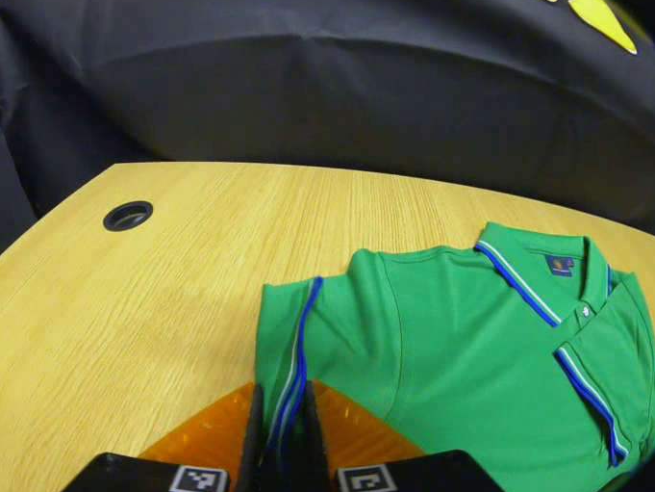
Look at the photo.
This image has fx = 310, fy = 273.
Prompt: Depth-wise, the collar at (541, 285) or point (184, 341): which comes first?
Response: point (184, 341)

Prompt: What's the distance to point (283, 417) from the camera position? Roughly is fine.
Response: 0.12 meters

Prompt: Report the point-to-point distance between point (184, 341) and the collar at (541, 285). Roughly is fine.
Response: 0.26 meters

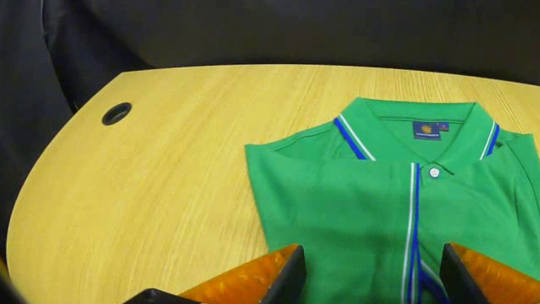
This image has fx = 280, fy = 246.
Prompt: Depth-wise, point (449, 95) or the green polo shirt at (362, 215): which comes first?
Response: the green polo shirt at (362, 215)

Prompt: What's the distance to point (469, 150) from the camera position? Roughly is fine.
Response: 0.20 meters

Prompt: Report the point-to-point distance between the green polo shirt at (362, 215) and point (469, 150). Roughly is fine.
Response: 0.13 meters

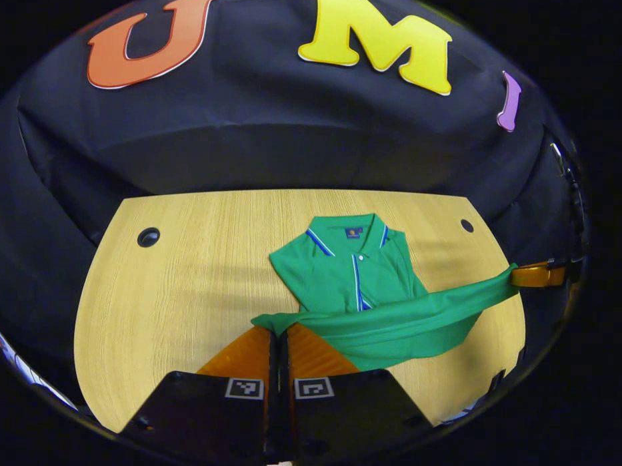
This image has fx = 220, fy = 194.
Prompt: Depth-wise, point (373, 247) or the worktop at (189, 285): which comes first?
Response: the worktop at (189, 285)

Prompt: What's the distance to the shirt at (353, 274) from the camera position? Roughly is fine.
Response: 0.36 meters

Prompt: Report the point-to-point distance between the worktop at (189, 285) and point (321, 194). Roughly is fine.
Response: 0.36 meters

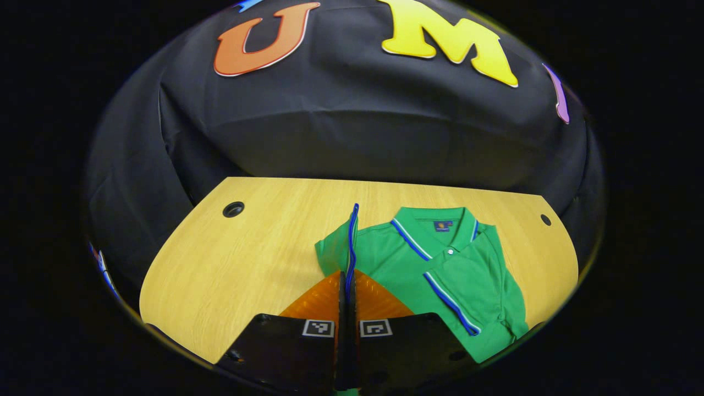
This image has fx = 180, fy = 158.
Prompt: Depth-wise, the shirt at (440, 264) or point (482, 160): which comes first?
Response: the shirt at (440, 264)

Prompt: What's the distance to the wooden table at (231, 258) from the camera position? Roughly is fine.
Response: 0.22 meters

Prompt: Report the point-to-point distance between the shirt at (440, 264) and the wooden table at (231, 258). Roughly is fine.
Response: 0.32 meters

